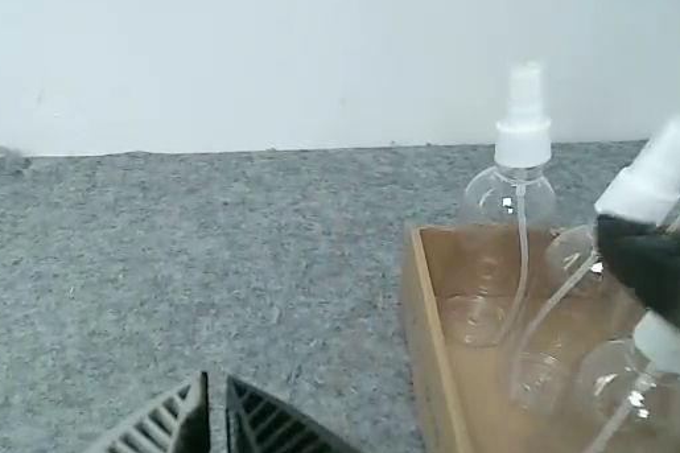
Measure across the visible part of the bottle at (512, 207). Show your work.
Actual size ≈ 4.4 cm
Endpoints: (465, 190), (553, 223)
Size in pixels = sqrt((553 - 465)^2 + (223 - 190)^2) = 94 px
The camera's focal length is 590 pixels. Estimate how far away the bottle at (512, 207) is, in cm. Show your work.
Distance = focal length * actual size / size in pixels = 590 * 4.4 / 94 = 27.6 cm
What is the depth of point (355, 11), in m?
0.415
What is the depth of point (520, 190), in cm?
27.2
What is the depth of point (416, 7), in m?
0.415
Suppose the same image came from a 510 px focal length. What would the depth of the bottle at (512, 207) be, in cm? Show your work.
Distance = focal length * actual size / size in pixels = 510 * 4.4 / 94 = 23.9 cm
